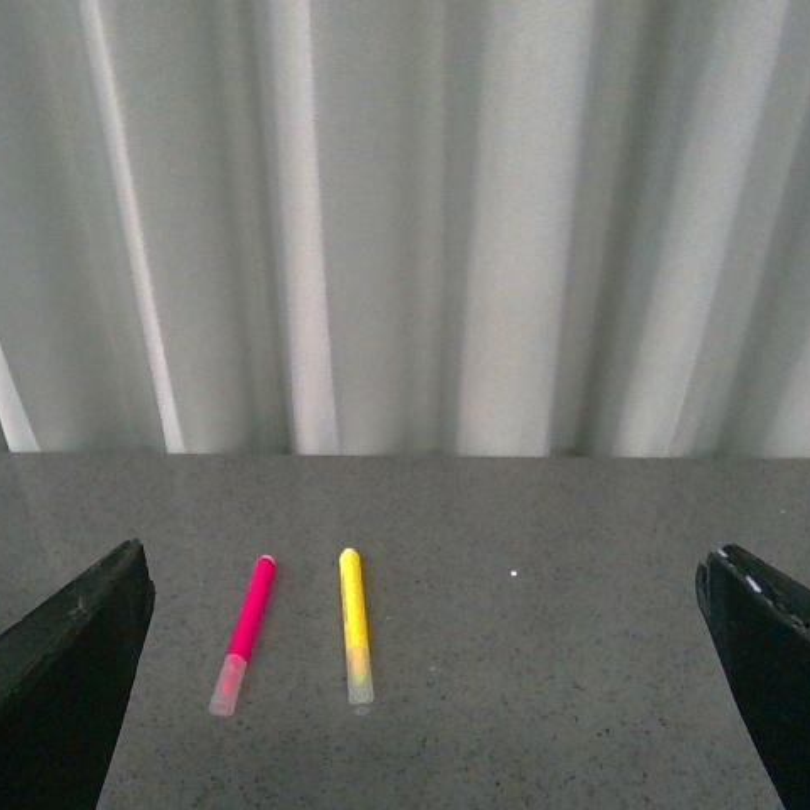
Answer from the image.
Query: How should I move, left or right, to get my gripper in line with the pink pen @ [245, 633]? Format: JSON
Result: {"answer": "left"}
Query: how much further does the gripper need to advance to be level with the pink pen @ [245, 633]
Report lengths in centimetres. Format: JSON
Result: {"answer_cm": 24}
